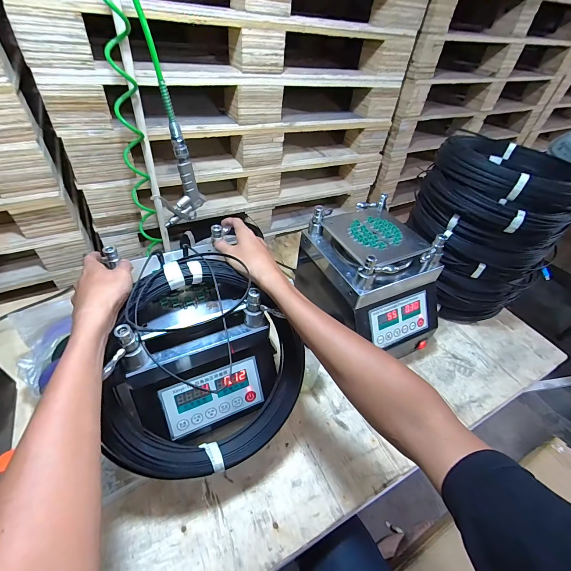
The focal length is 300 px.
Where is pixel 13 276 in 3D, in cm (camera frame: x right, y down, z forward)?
(-77.8, -2.4, 85.3)

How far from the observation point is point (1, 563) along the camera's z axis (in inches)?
7.25

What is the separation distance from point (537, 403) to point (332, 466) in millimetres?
1630

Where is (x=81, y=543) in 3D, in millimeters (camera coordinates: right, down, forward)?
(-148, 187, 217)

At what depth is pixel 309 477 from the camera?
534 mm

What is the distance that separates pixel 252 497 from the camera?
1.662 ft

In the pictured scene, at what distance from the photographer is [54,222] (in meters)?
0.796

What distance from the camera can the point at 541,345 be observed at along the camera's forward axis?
79.2cm

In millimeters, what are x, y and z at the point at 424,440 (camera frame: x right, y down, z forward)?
(136, 152, 292)

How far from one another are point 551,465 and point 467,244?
59.5cm

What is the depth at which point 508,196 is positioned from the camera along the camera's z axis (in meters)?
0.575

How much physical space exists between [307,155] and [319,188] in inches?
5.45

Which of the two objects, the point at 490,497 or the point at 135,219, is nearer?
the point at 490,497

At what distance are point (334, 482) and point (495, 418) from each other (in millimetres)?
1389

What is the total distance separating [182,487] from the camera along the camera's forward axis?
0.510 m

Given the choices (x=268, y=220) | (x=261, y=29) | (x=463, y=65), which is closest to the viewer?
(x=261, y=29)

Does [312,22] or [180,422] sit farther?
[312,22]

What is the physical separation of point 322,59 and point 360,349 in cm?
147.1

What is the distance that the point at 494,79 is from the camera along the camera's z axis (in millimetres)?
1150

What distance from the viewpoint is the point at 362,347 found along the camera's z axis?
350 millimetres

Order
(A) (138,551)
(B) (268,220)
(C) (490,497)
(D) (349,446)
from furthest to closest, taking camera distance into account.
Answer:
(B) (268,220)
(D) (349,446)
(A) (138,551)
(C) (490,497)

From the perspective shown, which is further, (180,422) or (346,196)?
(346,196)

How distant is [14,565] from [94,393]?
0.128 m
